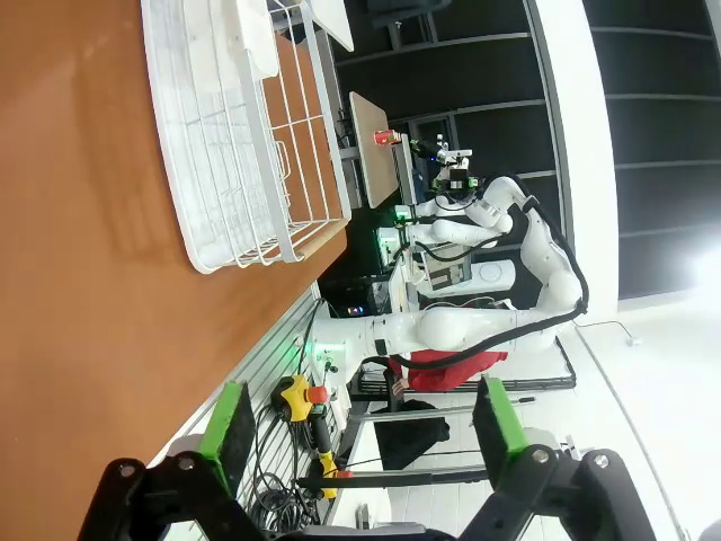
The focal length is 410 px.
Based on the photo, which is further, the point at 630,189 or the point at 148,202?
the point at 630,189

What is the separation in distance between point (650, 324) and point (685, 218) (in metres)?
1.46

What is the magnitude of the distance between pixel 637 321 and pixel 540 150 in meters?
2.21

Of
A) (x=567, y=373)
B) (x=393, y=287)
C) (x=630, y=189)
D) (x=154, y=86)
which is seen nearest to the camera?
(x=154, y=86)

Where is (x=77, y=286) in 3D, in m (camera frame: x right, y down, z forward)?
(-0.252, 0.009, 0.304)

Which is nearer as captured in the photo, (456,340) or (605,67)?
(456,340)

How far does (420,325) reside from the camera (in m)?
1.00

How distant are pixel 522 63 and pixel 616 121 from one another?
4.069 ft

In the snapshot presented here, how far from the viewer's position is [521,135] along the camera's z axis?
409.8 cm

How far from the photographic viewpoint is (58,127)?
284 mm

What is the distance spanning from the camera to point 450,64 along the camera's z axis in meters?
4.16

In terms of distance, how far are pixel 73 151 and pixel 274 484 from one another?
688 mm

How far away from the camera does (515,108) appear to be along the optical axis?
13.253 feet

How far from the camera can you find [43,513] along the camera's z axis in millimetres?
209

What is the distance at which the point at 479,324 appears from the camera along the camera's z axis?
965 millimetres

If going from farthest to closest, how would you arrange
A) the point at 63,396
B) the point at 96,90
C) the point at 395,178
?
1. the point at 395,178
2. the point at 96,90
3. the point at 63,396

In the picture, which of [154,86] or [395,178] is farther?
[395,178]

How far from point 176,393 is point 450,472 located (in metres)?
0.55

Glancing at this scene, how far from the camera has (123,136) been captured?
37.2cm

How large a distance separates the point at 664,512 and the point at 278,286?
111.10 inches

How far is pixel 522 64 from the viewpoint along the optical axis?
12.669ft

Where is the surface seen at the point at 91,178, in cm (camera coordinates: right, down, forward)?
(-25.9, -9.5, 32.8)

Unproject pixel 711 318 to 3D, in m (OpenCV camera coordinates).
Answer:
(4.046, 0.479, 3.444)
